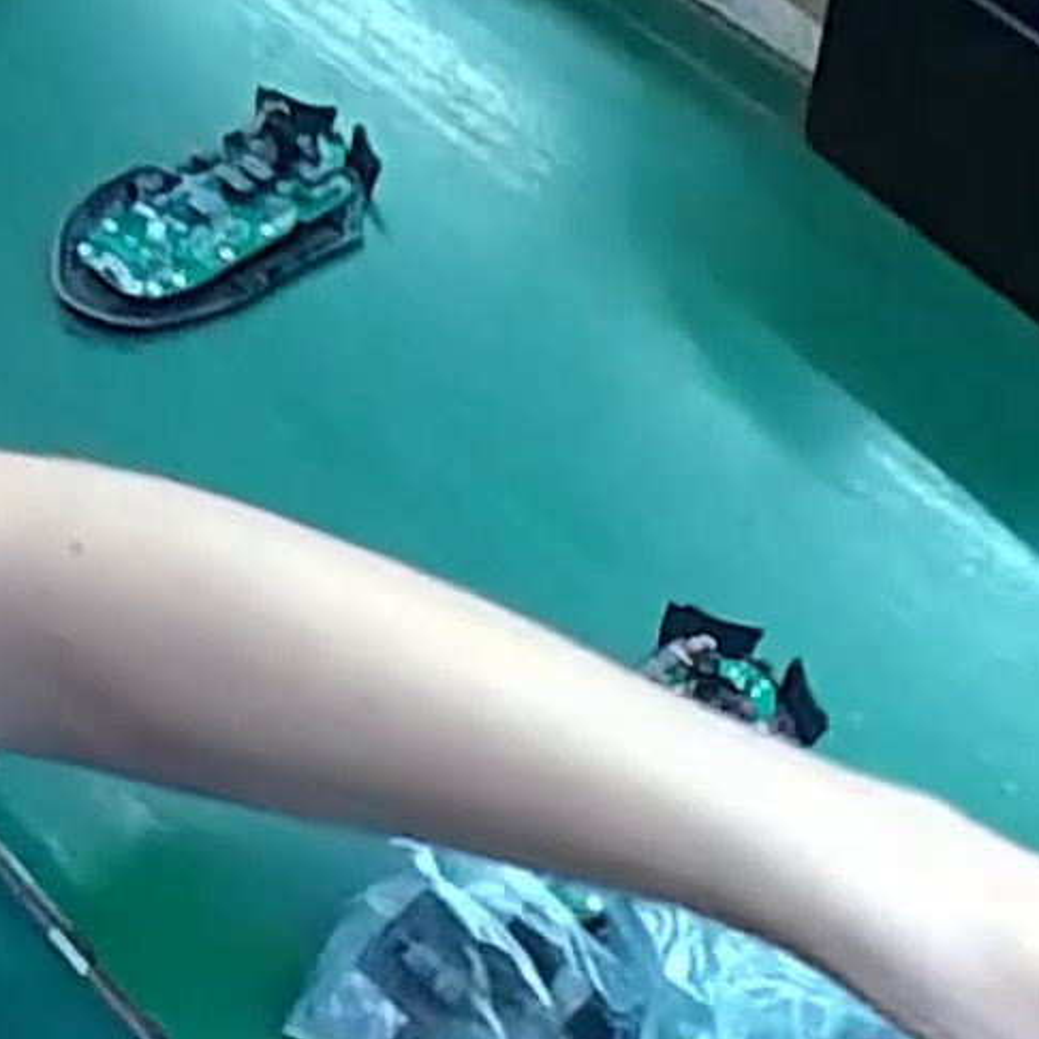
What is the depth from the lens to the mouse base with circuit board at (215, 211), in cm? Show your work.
Edges: (67, 313), (366, 131)
Real span across the view ≈ 11.3 cm
Span in pixels = √((366 - 67)² + (313 - 131)²) = 350 px
Focal length ≈ 1560 px
Depth = focal length · real span / span in pixels = 1560 · 11.3 / 350 = 50.4 cm
